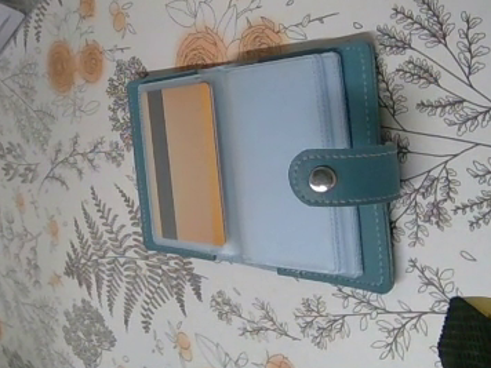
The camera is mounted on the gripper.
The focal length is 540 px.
true width of the card holder at (240, 121) (centimetres)	9.9
measured depth of the card holder at (240, 121) (centimetres)	26.2
